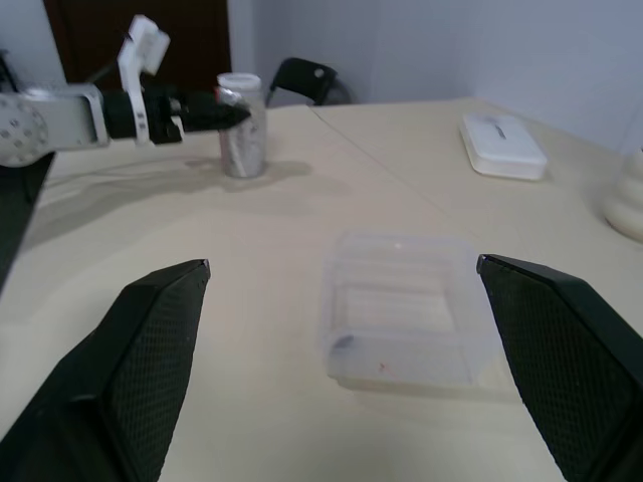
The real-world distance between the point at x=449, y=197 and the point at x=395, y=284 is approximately 0.187 m.
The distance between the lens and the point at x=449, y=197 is 0.448 m.
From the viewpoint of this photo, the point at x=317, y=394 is 0.223 m away.
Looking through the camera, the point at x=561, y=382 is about 0.069 m away.
